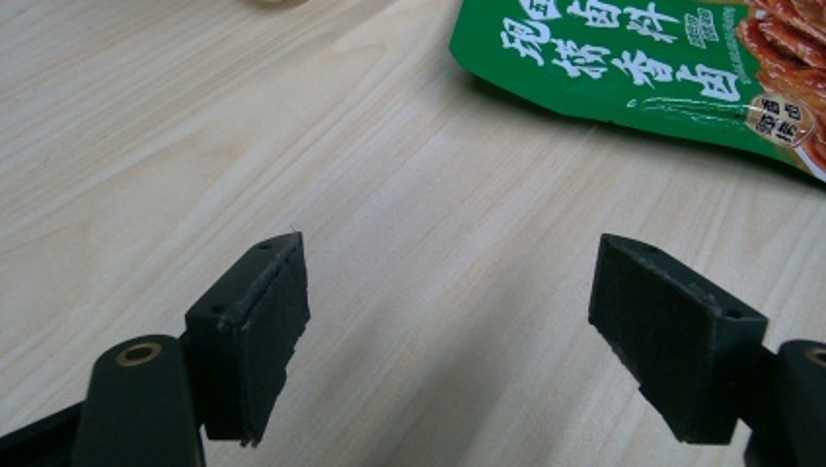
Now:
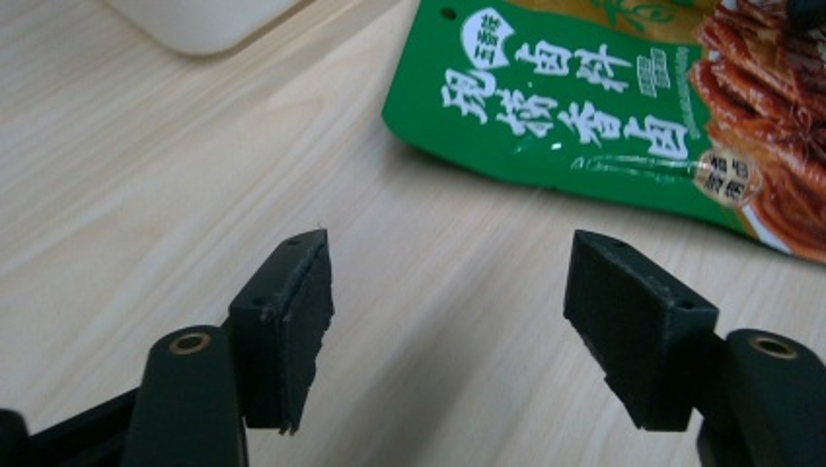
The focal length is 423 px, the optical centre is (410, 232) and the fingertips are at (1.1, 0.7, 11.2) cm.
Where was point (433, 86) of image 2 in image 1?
[493, 31]
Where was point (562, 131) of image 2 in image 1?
[616, 74]
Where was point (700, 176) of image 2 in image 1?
[752, 118]
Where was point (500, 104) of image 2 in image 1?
[555, 50]
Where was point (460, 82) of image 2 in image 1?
[517, 29]
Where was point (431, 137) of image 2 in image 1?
[494, 73]
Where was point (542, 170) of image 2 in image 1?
[600, 107]
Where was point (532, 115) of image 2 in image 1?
[586, 61]
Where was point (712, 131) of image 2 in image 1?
[762, 78]
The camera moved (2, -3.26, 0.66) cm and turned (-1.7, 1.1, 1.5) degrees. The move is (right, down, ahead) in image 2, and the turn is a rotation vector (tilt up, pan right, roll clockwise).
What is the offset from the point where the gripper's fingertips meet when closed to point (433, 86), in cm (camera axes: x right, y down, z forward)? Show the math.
In image 1: (493, 31)
Lens distortion: small
Corrected for the turn = (493, 31) rotated by (1.7, -1.1, -1.5) degrees = (480, 14)
Disparity in y = 14 - 86 = -72 px
Pixels from centre = 14 - 232 = -218 px
Depth = (focal length * move down - pixels from centre * move ahead) / disparity = (423 * (-3.26) - (-218) * 0.66) / (-72) = (-1378.98 - (-143.88)) / (-72) = -1235.1 / (-72) = 17.2 cm
Right of the camera = (x - centre x) * depth / focal length = (433 - 410) * 17.2 / 423 = 0.9 cm
Down from the camera = (y - centre y) * depth / focal length = (86 - 232) * 17.2 / 423 = -5.9 cm
Offset = (right, down, depth) - fingertips = (0.9, -5.9, 17.2) - (1.1, 0.7, 11.2) = (-0.2, -6.6, 6.0) cm
Between the fingers? no
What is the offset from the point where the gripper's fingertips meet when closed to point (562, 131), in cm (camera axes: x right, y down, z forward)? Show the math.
In image 1: (616, 74)
Lens distortion: small
Corrected for the turn = (616, 74) rotated by (1.7, -1.1, -1.5) degrees = (604, 56)
Disparity in y = 56 - 131 = -75 px
Pixels from centre = 56 - 232 = -176 px
Depth = (focal length * move down - pixels from centre * move ahead) / disparity = (423 * (-3.26) - (-176) * 0.66) / (-75) = (-1378.98 - (-116.16)) / (-75) = -1262.82 / (-75) = 16.8 cm
Right of the camera = (x - centre x) * depth / focal length = (562 - 410) * 16.8 / 423 = 6.0 cm
Down from the camera = (y - centre y) * depth / focal length = (131 - 232) * 16.8 / 423 = -4.0 cm
Offset = (right, down, depth) - fingertips = (6.0, -4.0, 16.8) - (1.1, 0.7, 11.2) = (4.9, -4.7, 5.6) cm
Between the fingers? no
